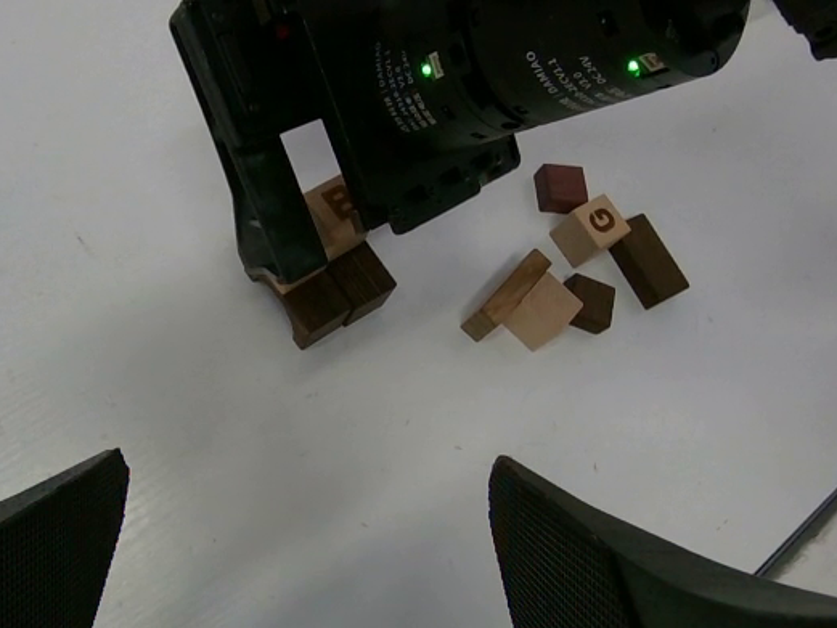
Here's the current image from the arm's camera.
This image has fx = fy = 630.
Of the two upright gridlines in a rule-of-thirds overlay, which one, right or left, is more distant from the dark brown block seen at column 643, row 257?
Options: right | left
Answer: left
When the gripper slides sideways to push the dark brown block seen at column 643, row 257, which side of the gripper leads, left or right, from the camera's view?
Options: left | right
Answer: right
